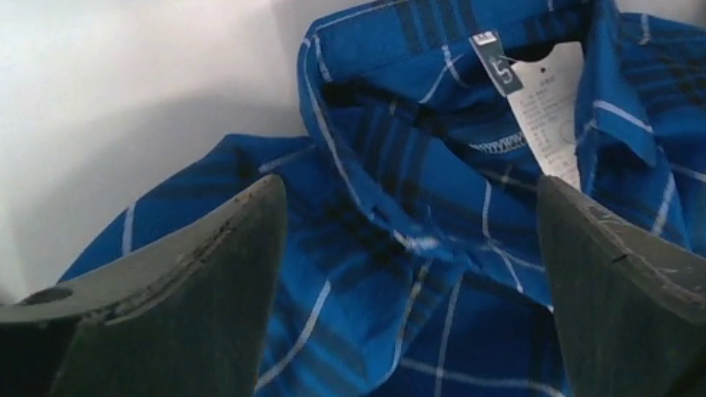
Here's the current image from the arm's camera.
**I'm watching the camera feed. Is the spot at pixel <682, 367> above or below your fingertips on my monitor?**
below

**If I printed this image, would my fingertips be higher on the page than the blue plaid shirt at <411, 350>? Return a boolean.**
true

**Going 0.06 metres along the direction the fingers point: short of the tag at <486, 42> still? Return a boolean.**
true

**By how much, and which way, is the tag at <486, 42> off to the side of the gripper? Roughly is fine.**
0.04 metres to the right

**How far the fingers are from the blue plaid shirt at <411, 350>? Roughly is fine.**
0.15 metres

